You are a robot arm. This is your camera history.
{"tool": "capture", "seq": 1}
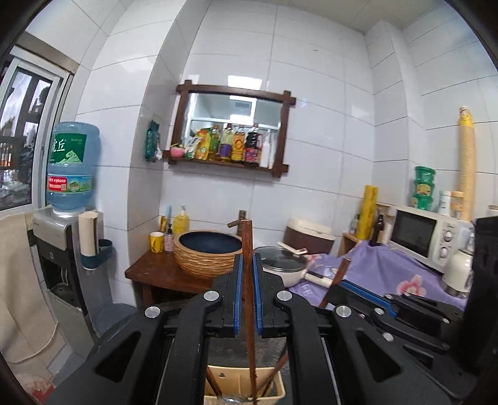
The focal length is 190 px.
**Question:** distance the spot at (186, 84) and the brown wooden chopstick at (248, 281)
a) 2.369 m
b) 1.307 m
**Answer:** b

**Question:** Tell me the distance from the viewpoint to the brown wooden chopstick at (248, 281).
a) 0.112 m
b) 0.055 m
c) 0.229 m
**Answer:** a

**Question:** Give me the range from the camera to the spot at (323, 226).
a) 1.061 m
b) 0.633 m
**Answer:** a

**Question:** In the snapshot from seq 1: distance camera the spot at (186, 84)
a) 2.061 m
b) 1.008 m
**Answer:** b

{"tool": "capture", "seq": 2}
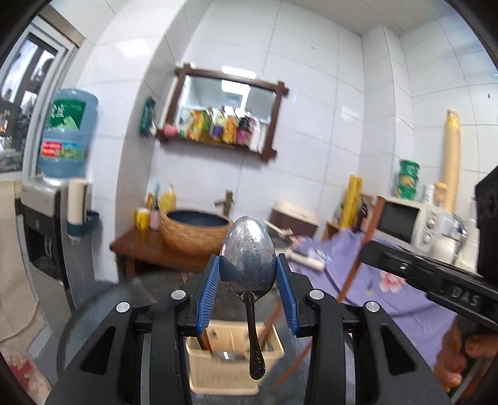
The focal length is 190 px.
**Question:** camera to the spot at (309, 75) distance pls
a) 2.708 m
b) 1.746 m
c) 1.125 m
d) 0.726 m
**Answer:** c

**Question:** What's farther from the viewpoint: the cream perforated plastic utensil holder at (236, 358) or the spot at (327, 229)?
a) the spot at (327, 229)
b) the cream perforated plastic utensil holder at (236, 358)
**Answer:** a

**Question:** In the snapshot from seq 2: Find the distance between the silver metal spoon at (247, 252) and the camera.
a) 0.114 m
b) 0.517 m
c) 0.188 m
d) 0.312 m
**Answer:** a

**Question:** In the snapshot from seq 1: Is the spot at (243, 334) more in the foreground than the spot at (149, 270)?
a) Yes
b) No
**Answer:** a

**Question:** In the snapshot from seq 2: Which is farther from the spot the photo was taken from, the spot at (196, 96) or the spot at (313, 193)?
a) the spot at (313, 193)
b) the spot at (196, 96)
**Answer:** a

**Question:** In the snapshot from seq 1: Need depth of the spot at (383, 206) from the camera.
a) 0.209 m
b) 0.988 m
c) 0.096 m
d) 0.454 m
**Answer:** b

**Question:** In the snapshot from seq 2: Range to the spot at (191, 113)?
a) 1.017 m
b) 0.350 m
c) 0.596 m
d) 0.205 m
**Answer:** a

